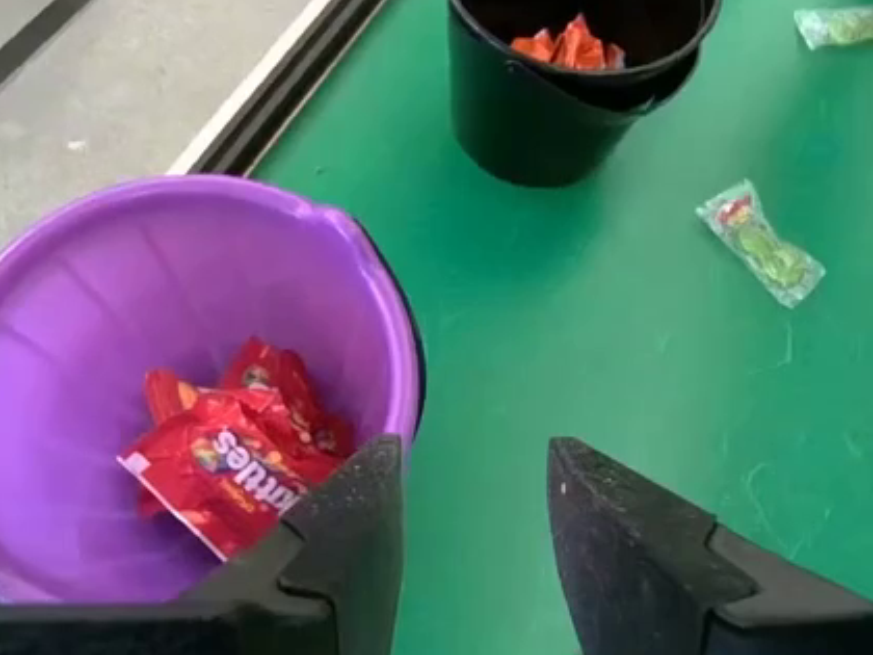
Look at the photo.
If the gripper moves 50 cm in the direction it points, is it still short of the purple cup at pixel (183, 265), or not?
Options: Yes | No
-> No
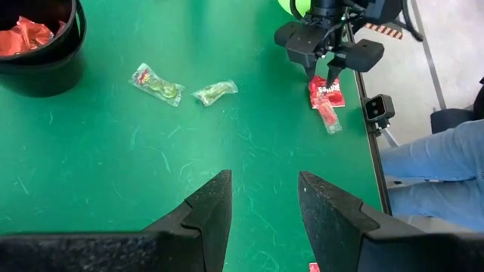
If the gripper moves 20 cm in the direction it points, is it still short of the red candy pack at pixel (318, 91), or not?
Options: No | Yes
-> Yes
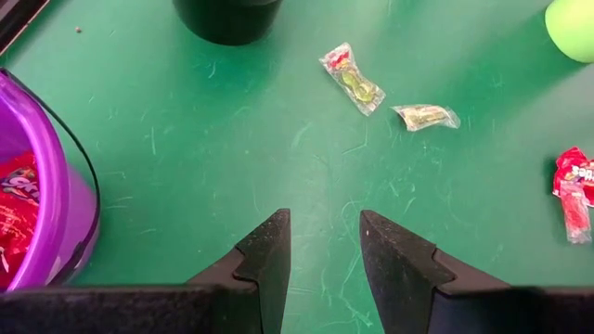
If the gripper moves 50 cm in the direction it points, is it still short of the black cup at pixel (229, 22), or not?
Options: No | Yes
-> No
